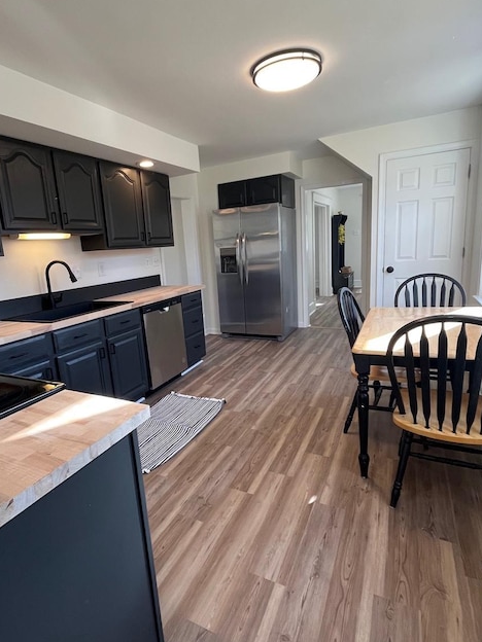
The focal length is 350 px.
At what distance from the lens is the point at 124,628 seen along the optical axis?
93cm

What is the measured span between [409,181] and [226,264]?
2293 mm

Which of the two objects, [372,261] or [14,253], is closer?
[14,253]

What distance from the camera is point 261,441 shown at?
240cm

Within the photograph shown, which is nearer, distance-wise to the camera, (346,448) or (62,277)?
(346,448)

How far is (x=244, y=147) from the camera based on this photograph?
3.99 meters

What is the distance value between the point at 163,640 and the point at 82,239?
2883 mm

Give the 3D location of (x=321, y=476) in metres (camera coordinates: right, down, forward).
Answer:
(0.45, 0.88, 2.03)

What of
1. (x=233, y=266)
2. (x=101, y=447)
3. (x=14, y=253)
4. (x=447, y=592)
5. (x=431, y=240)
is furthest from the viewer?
(x=233, y=266)

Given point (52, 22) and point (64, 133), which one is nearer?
point (52, 22)

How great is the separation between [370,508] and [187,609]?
97 cm

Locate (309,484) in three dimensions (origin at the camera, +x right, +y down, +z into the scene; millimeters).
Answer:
(367, 900, 1972)

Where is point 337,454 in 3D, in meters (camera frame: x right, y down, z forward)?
(0.59, 0.83, 2.23)

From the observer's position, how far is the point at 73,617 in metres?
0.77

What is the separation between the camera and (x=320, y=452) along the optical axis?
226 cm

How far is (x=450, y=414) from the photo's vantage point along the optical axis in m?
1.75

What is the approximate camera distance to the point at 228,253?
468cm

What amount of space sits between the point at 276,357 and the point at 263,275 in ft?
3.72

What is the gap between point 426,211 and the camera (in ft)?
12.1

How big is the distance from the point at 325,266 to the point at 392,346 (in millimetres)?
6327

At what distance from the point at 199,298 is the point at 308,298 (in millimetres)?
2161

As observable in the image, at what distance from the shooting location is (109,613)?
88 centimetres

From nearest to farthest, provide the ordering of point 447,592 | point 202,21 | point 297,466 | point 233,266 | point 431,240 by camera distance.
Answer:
point 447,592, point 202,21, point 297,466, point 431,240, point 233,266
